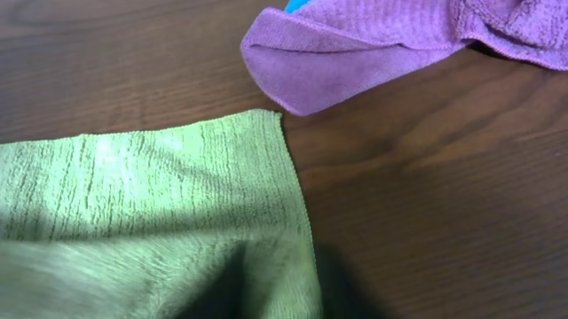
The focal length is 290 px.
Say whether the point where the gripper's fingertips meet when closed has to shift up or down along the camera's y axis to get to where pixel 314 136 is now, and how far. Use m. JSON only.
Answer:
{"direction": "up", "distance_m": 0.049}

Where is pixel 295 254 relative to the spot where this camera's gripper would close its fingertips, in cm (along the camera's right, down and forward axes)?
(0.8, 1.9, 6.6)

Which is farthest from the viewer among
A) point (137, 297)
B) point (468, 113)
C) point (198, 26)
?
point (198, 26)

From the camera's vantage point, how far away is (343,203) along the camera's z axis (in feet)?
0.579

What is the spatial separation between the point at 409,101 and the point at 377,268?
0.377 ft

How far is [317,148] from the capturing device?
0.192 meters

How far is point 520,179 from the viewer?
0.172 m

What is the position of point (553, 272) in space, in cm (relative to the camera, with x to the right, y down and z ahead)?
(14.4, 6.1, 15.2)

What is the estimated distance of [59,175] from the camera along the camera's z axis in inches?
7.86

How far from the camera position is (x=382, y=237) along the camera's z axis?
16.7 centimetres

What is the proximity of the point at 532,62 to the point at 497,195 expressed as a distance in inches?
4.28

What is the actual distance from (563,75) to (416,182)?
0.133 metres

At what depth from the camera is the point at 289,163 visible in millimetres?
190

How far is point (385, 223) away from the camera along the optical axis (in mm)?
170

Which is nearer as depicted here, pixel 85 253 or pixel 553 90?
pixel 85 253

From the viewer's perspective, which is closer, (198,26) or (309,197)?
(309,197)

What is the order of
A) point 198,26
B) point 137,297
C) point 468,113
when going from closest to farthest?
point 137,297 → point 468,113 → point 198,26

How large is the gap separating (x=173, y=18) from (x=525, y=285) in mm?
314

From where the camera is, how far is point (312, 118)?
7.94 inches

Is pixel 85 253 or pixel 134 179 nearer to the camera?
pixel 85 253

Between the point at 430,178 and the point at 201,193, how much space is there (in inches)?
5.70

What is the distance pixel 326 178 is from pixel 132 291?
131mm

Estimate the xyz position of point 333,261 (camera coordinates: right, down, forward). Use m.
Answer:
(0.029, 0.059, 0.163)

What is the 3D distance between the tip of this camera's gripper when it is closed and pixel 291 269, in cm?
6.8

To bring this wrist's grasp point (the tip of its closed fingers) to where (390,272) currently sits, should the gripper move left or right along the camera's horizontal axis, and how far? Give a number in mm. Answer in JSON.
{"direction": "right", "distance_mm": 61}

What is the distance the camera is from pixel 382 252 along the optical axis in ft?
0.536

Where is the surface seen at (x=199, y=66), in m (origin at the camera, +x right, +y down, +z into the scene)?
(-0.066, -0.074, 0.230)
